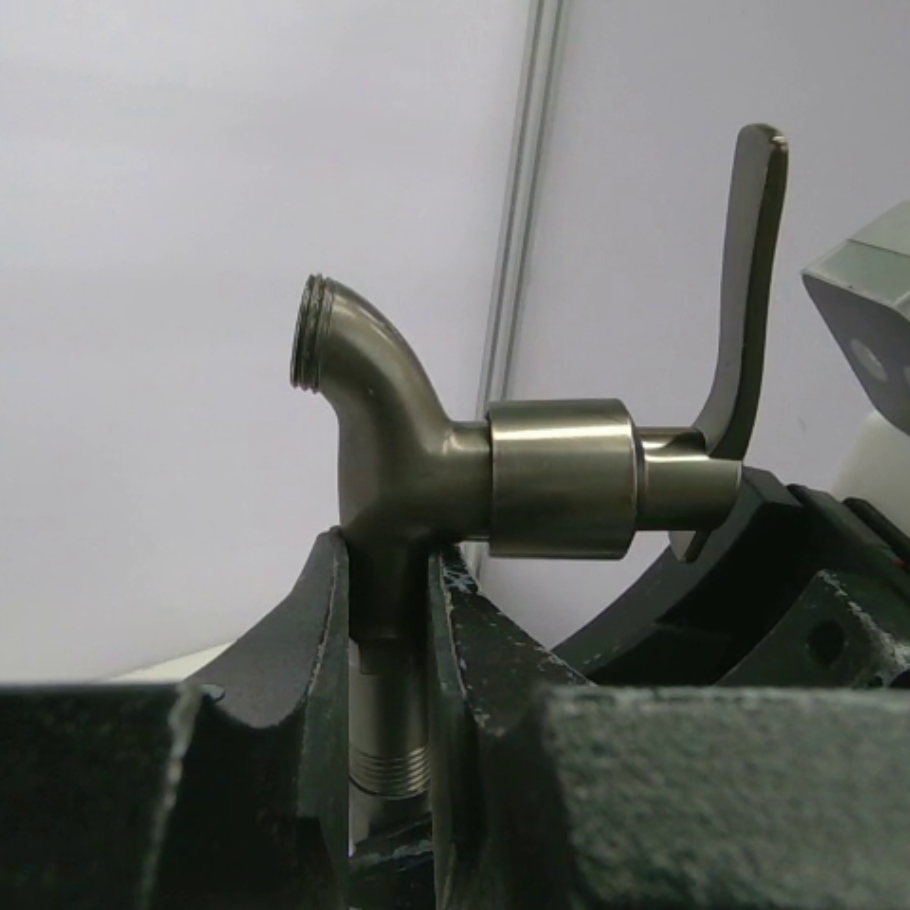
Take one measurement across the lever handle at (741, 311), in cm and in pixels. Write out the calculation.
Actual span ≈ 5.2 cm
Edges: (720, 457), (769, 125)
Apparent span = sqrt((769 - 720)^2 + (457 - 125)^2) = 336 px
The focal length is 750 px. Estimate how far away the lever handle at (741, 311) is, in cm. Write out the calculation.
Distance = focal length * actual span / apparent span = 750 * 5.2 / 336 = 11.6 cm
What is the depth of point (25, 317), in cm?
58.9
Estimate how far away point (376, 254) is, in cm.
77.0
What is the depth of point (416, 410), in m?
0.124
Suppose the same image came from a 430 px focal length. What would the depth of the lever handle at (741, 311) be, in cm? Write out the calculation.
Distance = focal length * actual span / apparent span = 430 * 5.2 / 336 = 6.7 cm
